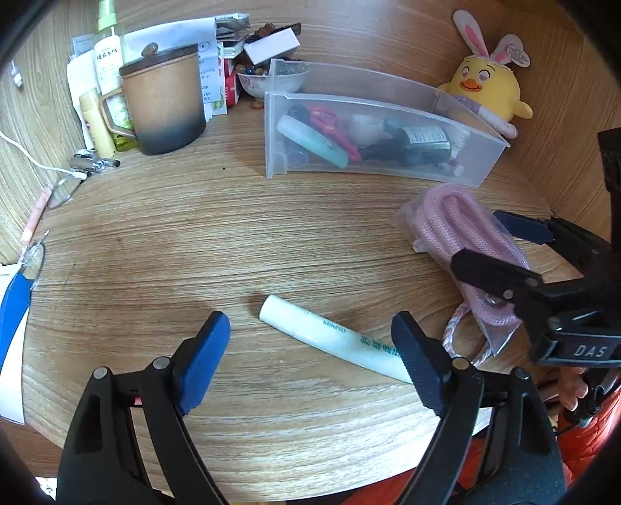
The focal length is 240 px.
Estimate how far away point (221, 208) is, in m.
0.173
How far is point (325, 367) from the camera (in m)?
0.115
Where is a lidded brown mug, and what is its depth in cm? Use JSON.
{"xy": [167, 101], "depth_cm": 16.8}
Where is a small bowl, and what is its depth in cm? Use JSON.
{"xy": [272, 78], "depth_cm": 16.0}
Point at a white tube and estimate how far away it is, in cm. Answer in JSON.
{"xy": [330, 336], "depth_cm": 11.4}
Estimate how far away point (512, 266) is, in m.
0.085
